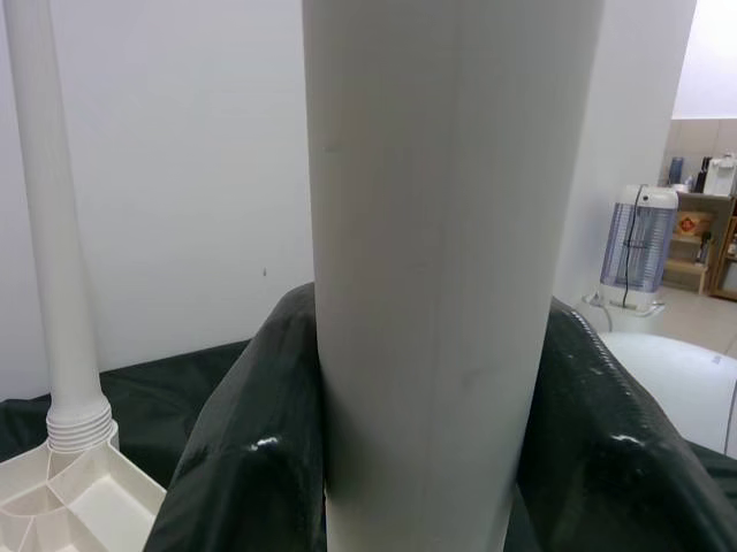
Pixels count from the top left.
**Question:** Estimate the real-world distance between point x=546, y=159 and point x=183, y=345.
**Answer:** approx 58.0 cm

**Question:** Which one is deeper in the image, point x=666, y=250 or point x=397, y=495?
**Answer:** It's point x=666, y=250.

**Question:** what depth is point x=608, y=384 at
**Answer:** The camera is 6.0 cm from point x=608, y=384.

**Question:** What's the depth of point x=24, y=77 in this frame?
**Answer:** Estimated at 32.6 cm.

**Question:** How far is point x=397, y=495 to point x=24, y=77?
**Answer:** 39.5 cm

**Question:** Which is farther from the spot the photo was taken from, point x=183, y=345 or point x=546, y=159?
**Answer:** I'd go with point x=183, y=345.

**Question:** What is the distance between the camera and point x=334, y=181?
**Answer:** Approximately 5.7 cm.

